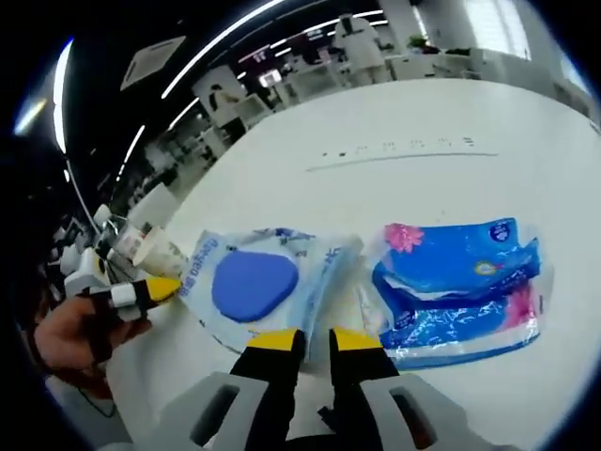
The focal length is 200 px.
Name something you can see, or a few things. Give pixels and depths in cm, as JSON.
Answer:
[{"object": "white table", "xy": [423, 122], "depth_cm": 27.1}, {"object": "blue tissue pack", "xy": [461, 282], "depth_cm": 9.5}]

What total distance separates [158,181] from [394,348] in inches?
207.23

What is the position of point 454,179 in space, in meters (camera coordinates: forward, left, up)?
(0.172, -0.160, 0.061)

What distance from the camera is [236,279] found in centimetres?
19.1

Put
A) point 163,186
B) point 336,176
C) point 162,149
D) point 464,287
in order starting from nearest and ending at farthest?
1. point 464,287
2. point 336,176
3. point 163,186
4. point 162,149

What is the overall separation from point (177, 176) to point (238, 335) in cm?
510.7

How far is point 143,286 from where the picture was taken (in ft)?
0.525

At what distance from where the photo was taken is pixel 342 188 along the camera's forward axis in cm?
23.8

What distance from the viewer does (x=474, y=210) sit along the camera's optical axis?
5.51 inches

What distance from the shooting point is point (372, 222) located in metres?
0.186

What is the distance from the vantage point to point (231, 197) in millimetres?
361

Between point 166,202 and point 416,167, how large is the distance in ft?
6.318

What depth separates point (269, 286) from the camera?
16.8 centimetres

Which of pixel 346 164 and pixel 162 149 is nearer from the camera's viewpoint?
pixel 346 164

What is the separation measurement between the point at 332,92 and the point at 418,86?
1.868m

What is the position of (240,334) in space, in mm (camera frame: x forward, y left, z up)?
(153, 60, -87)

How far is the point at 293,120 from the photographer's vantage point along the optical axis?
22.20 inches

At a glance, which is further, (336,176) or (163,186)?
(163,186)
